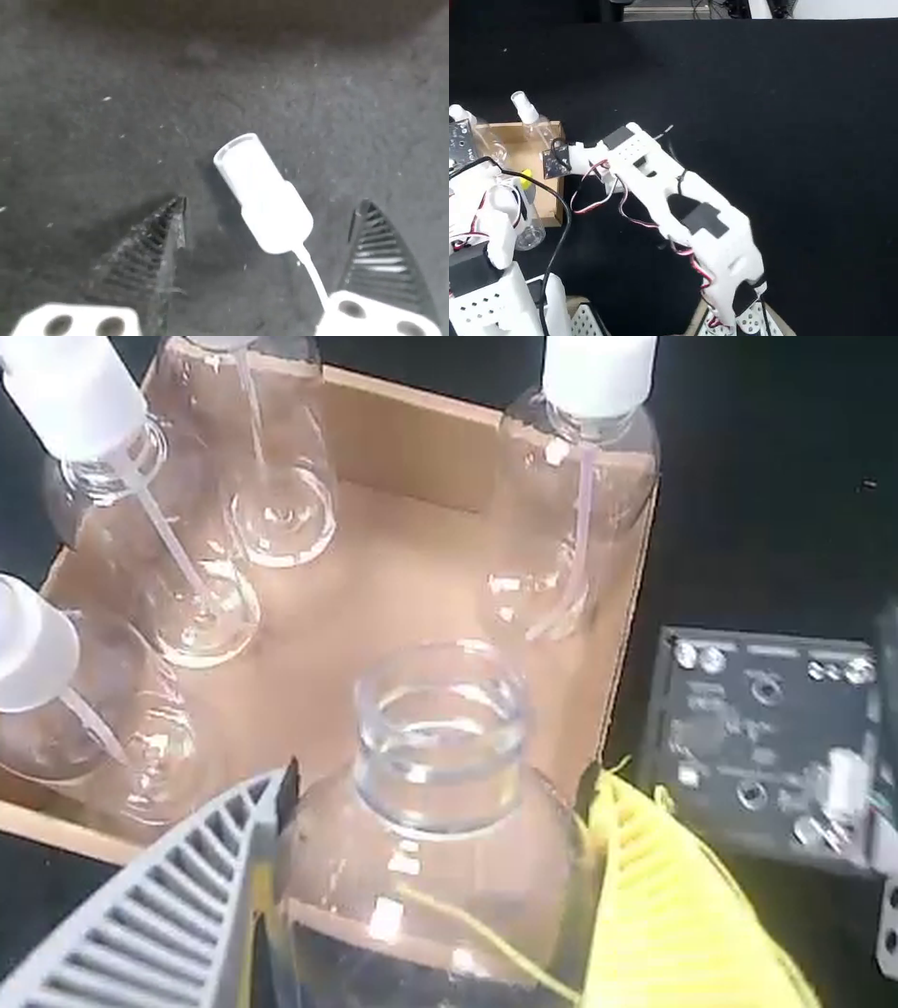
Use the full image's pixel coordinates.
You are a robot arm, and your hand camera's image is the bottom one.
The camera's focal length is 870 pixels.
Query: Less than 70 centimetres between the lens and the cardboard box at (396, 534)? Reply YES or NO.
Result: YES
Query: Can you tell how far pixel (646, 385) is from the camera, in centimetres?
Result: 21.2 centimetres.
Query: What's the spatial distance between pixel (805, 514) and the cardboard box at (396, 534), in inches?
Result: Estimated: 6.2 inches.
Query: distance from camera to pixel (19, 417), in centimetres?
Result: Depth: 34.4 centimetres.
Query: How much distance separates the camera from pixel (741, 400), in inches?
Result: Approximately 14.1 inches.
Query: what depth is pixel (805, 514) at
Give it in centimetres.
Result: 34.1 centimetres or so.
